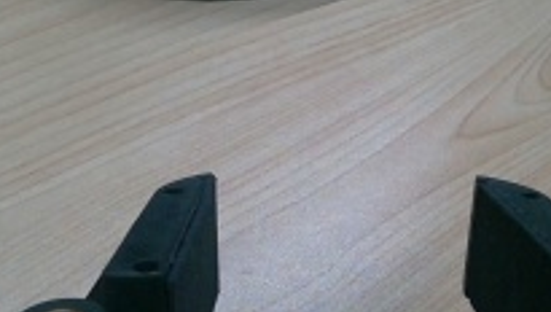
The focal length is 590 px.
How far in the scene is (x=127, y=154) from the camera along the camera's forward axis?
169 mm

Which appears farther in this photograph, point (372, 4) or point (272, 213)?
point (372, 4)

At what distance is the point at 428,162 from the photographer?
0.577 feet

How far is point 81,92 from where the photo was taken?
18.6 centimetres

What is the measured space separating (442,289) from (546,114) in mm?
85

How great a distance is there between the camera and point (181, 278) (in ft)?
0.245

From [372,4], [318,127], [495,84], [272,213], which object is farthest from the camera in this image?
[372,4]

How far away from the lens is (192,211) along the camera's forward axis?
0.290ft

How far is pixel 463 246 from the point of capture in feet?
0.512

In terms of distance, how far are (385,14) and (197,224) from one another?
6.55 inches

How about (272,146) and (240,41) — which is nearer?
(272,146)

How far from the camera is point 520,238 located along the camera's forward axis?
0.264ft

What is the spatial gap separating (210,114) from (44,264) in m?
0.068

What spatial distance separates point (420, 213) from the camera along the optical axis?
0.162m

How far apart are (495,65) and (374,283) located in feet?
0.354

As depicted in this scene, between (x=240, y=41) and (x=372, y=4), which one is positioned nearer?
(x=240, y=41)

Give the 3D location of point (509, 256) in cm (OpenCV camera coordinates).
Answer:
(3.4, 1.5, 8.3)

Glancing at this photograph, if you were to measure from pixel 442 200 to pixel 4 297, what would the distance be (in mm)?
117

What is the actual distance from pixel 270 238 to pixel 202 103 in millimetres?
55

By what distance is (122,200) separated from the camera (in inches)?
6.22

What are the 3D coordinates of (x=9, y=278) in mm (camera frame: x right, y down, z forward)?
(-64, 29, 139)

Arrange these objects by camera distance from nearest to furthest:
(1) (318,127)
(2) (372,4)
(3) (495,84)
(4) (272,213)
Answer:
1. (4) (272,213)
2. (1) (318,127)
3. (3) (495,84)
4. (2) (372,4)

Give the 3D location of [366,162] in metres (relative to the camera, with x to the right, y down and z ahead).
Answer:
(0.027, 0.002, 0.174)
